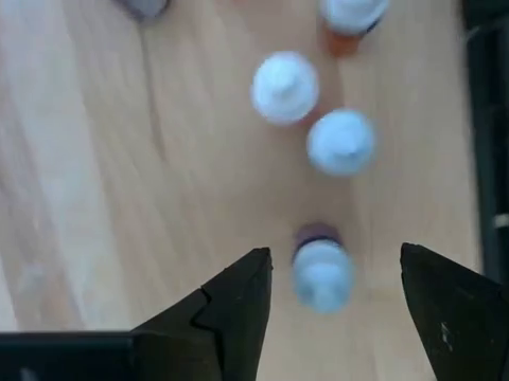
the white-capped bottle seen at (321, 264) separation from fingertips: 1.8 centimeters
